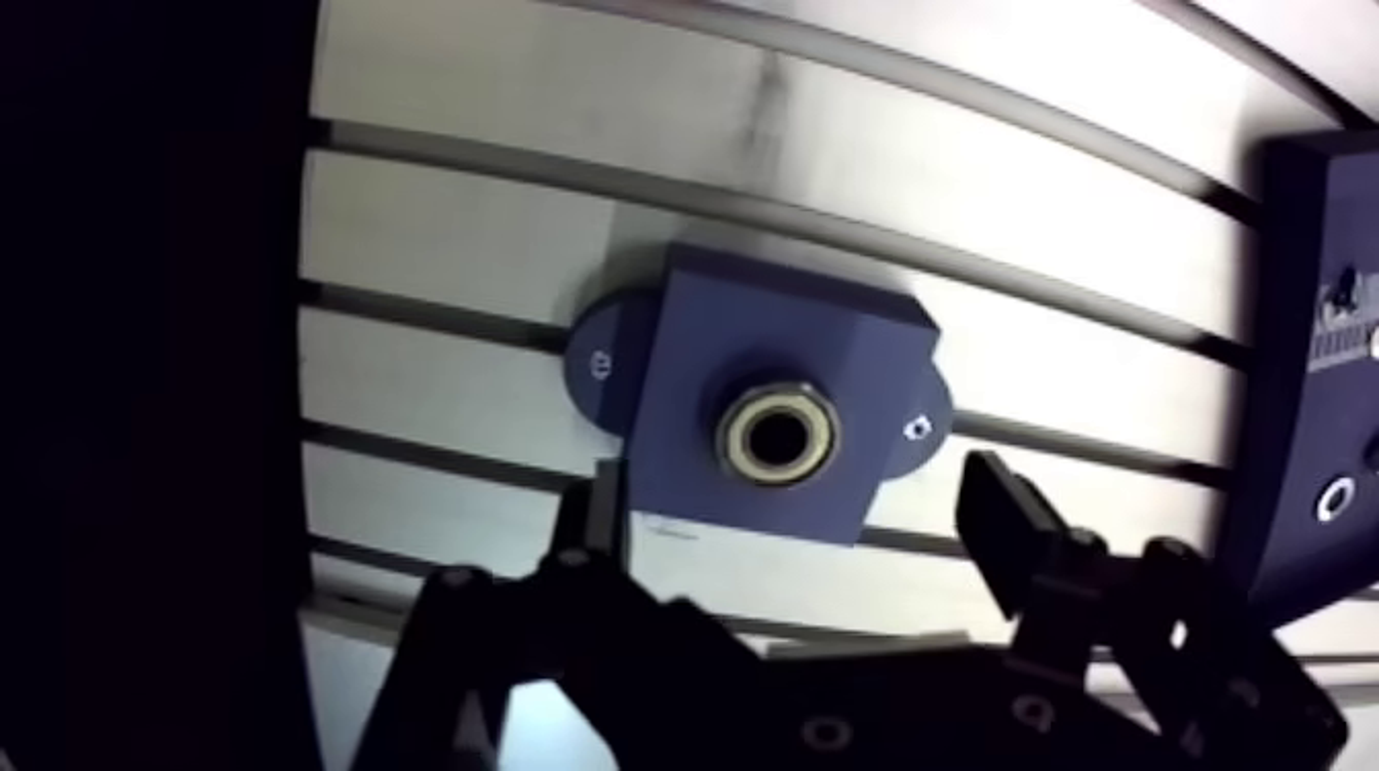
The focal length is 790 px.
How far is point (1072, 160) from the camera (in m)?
0.20
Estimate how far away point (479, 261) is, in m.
0.22
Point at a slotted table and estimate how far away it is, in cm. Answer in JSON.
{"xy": [821, 126], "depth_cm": 19.9}
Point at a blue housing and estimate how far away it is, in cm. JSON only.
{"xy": [719, 339], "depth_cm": 20.2}
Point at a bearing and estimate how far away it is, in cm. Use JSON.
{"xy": [743, 435], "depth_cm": 20.7}
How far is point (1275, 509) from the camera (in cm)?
22.4
